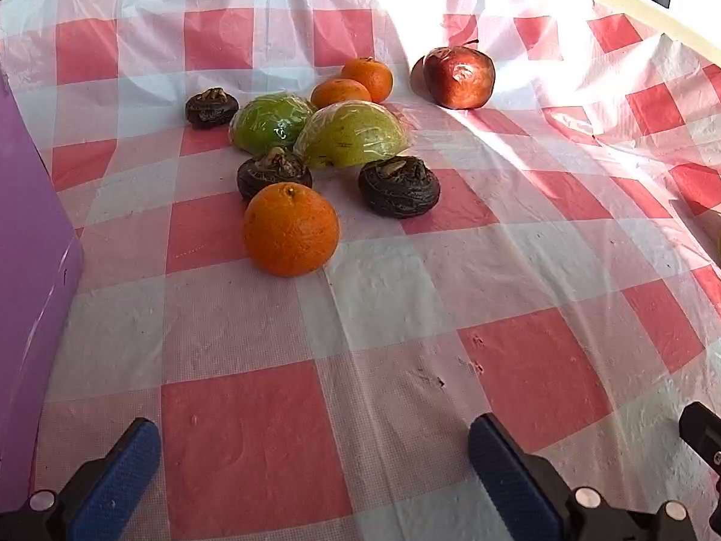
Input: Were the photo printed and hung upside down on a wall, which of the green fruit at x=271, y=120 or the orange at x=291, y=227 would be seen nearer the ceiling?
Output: The orange
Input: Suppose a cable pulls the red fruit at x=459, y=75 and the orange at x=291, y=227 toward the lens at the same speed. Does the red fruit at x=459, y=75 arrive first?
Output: No
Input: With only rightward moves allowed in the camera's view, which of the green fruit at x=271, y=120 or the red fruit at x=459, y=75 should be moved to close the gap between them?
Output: The green fruit
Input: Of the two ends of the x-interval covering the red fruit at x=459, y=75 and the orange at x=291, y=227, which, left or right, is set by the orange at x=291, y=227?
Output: Left
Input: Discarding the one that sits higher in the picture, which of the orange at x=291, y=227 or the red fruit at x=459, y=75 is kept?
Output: The orange
